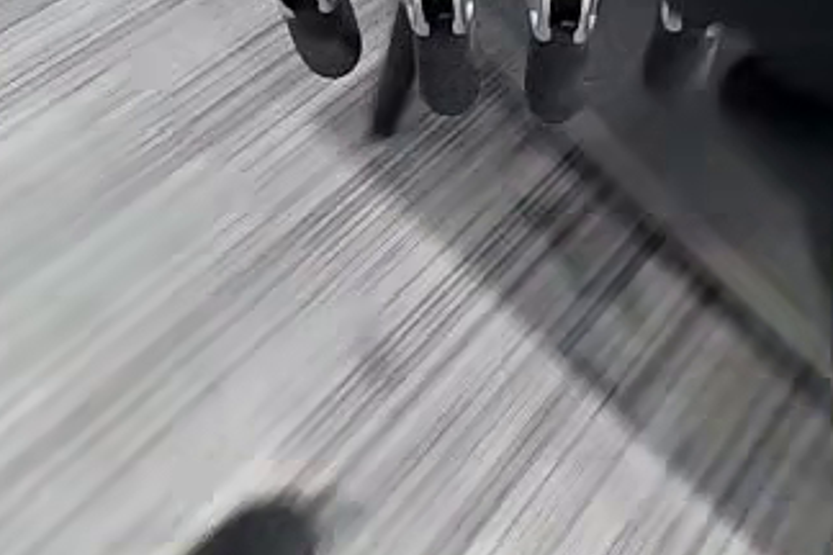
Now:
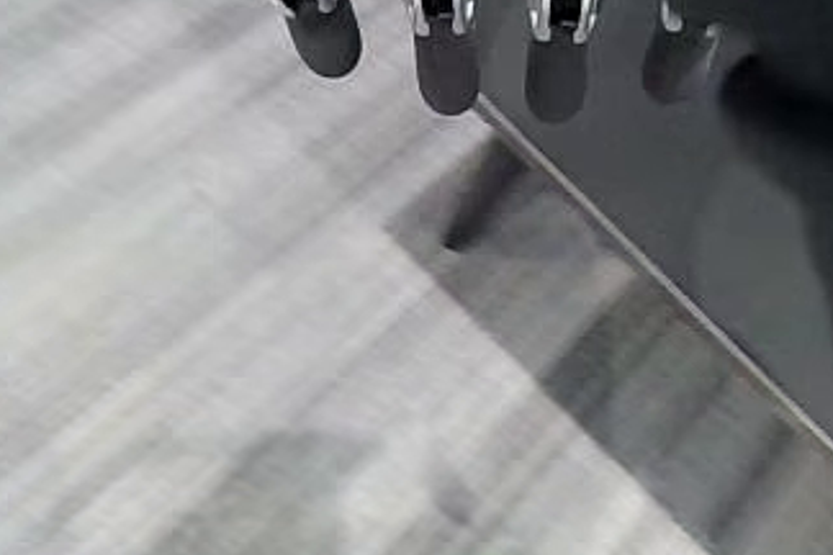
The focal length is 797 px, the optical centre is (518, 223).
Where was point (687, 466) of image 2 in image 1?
[606, 339]
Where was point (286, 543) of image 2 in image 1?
[213, 408]
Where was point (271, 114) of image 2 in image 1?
[202, 11]
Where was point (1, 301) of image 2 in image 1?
out of view
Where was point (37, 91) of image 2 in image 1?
out of view
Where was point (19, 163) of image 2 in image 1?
out of view
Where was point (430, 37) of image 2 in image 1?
on the gripper
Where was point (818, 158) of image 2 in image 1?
on the gripper
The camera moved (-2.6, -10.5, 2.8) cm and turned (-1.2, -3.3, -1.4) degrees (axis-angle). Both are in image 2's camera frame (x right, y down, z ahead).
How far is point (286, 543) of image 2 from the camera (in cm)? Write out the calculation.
In image 1: (213, 408)
Lens distortion: small
Without the rotation = (213, 408) rotated by (1.2, 3.3, 1.4) degrees = (262, 380)
Disparity in y = 380 - 543 = -163 px
Pixels from centre = 380 - 223 = 157 px
Depth = (focal length * move down - pixels from centre * move ahead) / disparity = (797 * (-10.5) - 157 * 2.8) / (-163) = (-8368.5 - 439.6) / (-163) = -8808.1 / (-163) = 54.0 cm
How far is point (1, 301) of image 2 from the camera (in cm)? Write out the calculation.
In image 1: out of view, so can't triangulate
Depth by eye ≈ 56.9 cm
